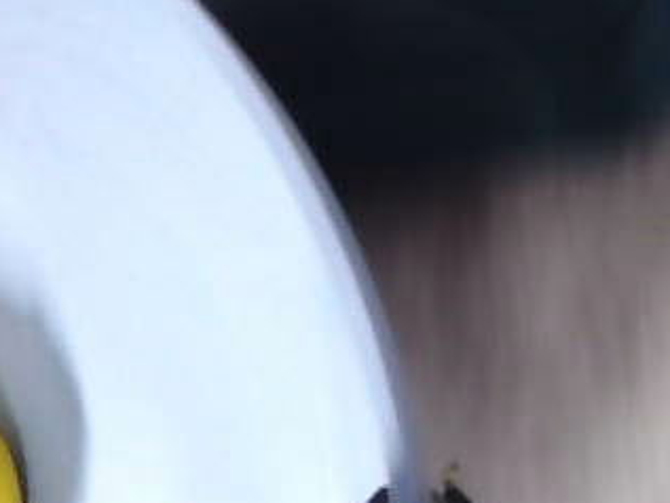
Estimate how far from the lens the plate at (360, 332) is. Tell me briefly.
=> The plate at (360, 332) sits about 13.6 cm away.
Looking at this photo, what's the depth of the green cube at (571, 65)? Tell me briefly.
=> This photo doesn't show any green cube.
